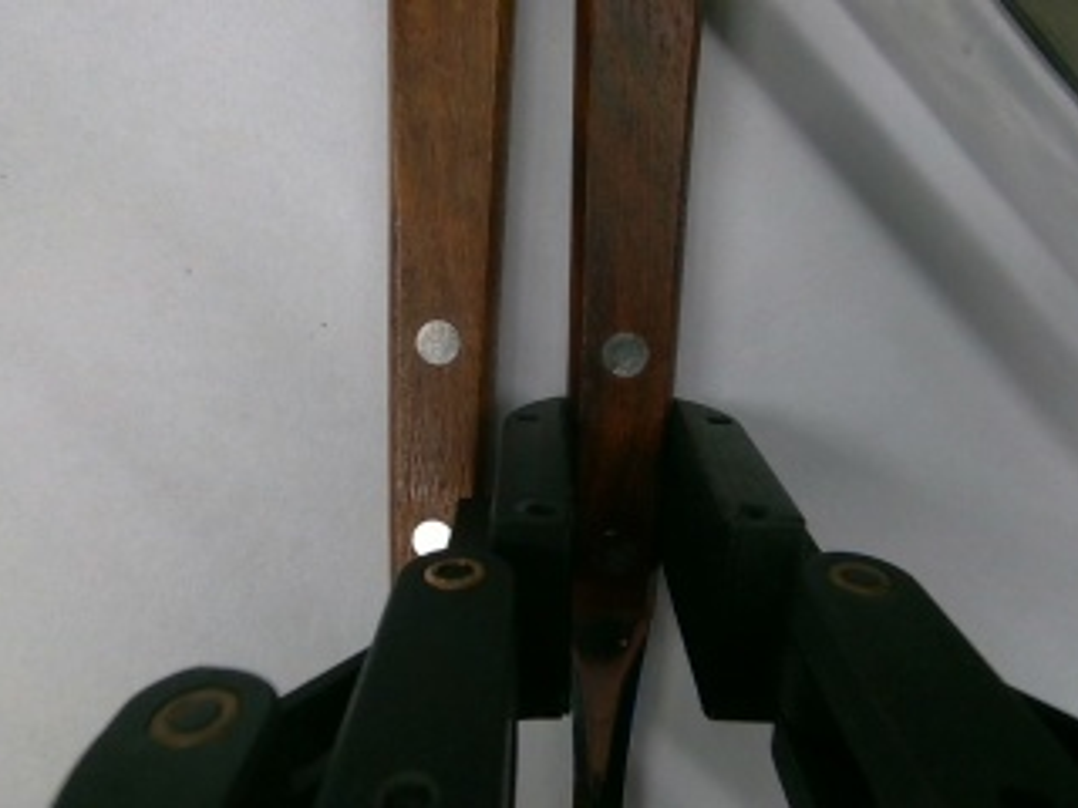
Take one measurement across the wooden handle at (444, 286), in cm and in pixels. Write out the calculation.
Real size ~ 1.1 cm
Endpoints: (392, 286), (496, 286)
Size in pixels = 496 - 392 = 104 px
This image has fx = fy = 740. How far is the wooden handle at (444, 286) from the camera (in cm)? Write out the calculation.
Depth = focal length * real size / size in pixels = 740 * 1.1 / 104 = 7.8 cm
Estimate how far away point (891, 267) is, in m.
0.099
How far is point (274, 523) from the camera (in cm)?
10.8
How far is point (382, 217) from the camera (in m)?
0.101
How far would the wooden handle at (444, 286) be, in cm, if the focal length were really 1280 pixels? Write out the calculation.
Depth = focal length * real size / size in pixels = 1280 * 1.1 / 104 = 13.5 cm
